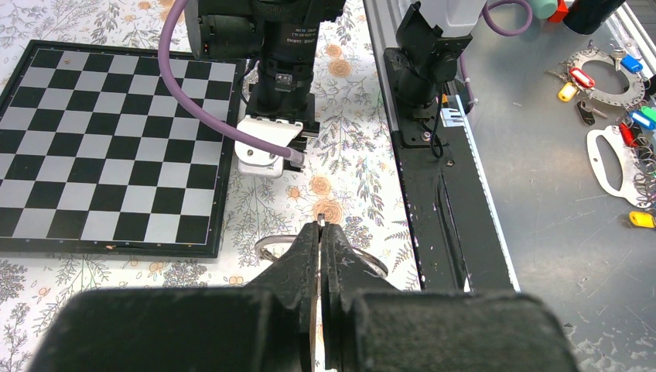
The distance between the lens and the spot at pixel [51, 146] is 42 cm.
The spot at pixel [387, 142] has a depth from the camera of 51 cm.
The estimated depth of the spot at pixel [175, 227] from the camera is 40 cm.
